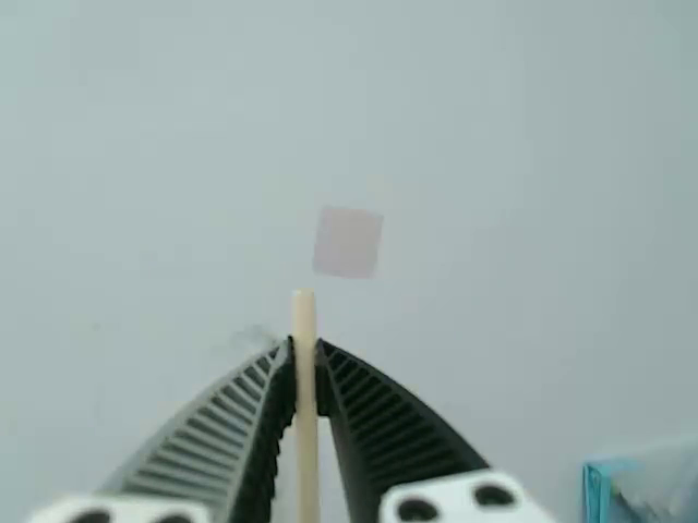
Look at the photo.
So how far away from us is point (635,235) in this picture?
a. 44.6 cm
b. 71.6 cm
a
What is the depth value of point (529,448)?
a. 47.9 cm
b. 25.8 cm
a
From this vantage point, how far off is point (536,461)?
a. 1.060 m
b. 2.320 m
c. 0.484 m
c
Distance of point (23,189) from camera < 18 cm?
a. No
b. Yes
a
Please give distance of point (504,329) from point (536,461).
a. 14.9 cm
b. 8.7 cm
a
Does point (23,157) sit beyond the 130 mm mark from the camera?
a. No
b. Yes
b
